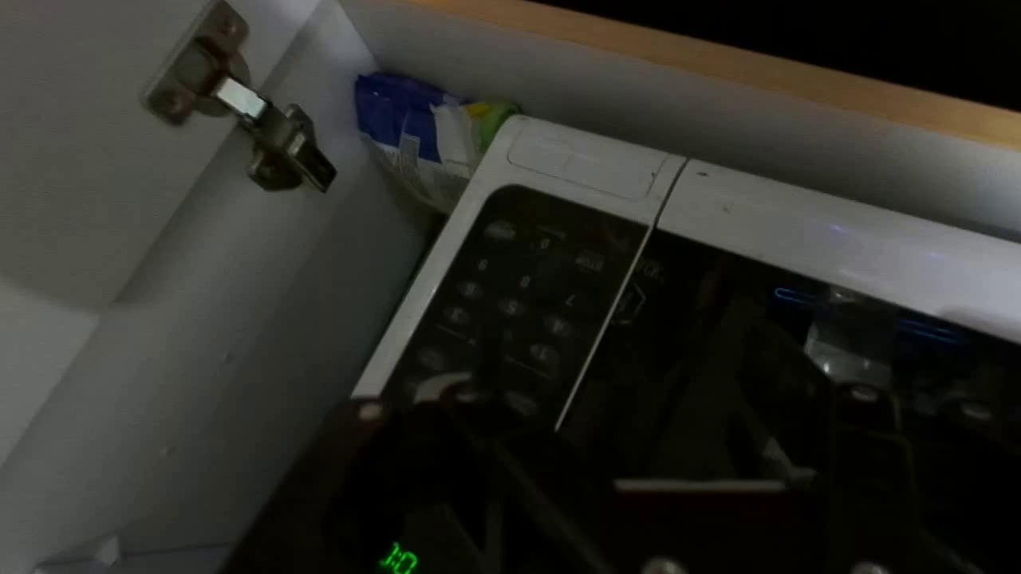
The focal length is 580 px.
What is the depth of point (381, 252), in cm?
44.7
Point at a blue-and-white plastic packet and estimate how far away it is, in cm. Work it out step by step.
Position in the image: (422, 131)
Endpoints: (411, 193), (438, 88)
Size in the image = √((438 - 411)² + (193 - 88)²) = 108 px
Physical size ≈ 7.3 cm
Distance from the camera = focal length · physical size / size in the image = 580 · 7.3 / 108 = 39.2 cm
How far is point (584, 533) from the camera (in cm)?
7.5
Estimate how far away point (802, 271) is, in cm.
23.9
